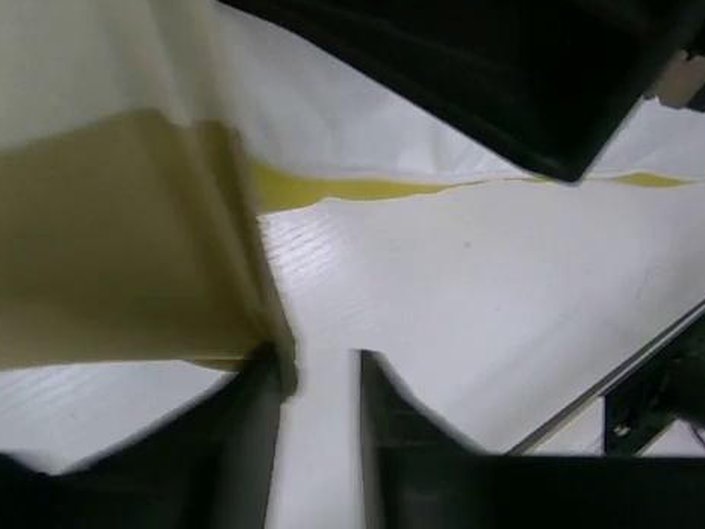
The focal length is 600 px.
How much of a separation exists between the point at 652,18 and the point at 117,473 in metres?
0.089

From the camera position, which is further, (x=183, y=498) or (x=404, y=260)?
(x=404, y=260)

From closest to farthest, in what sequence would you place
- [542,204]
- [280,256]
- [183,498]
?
[183,498] < [280,256] < [542,204]

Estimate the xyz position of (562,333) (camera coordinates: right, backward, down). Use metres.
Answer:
(0.165, -0.460, 0.054)

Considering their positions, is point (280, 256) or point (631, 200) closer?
point (280, 256)

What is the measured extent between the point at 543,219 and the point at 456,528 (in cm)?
38.8

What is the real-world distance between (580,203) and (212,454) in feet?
1.307

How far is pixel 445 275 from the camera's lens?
14.44 inches

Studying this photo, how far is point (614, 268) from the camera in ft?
1.564

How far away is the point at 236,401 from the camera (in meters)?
0.100

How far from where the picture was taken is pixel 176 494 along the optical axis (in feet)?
0.193

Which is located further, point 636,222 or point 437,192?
point 636,222

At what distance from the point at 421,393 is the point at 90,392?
0.689 ft

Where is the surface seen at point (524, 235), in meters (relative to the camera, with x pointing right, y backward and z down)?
(0.116, -0.399, -0.019)

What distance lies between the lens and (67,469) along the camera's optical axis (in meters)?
0.255

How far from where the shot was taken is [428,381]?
1.267 ft

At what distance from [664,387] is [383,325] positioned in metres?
0.367

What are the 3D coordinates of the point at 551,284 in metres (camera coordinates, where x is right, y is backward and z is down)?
(0.147, -0.434, 0.015)

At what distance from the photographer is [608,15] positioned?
7.9 cm

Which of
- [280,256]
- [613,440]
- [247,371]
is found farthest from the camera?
[613,440]

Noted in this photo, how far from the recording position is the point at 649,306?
530 millimetres

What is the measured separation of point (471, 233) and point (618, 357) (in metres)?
0.249

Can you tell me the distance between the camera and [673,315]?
0.564m
